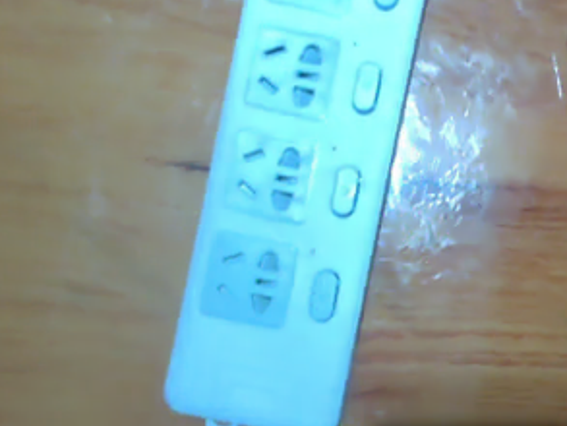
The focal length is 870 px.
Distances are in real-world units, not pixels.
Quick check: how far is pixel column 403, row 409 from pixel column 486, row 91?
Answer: about 14.0 centimetres
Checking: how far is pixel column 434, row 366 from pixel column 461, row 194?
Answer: about 7.5 centimetres
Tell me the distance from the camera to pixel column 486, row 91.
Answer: about 36.9 centimetres
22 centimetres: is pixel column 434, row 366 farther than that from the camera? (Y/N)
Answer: Y
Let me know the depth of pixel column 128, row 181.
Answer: about 37.9 centimetres
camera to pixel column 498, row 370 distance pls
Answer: about 36.4 centimetres
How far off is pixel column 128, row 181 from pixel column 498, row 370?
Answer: about 17.5 centimetres
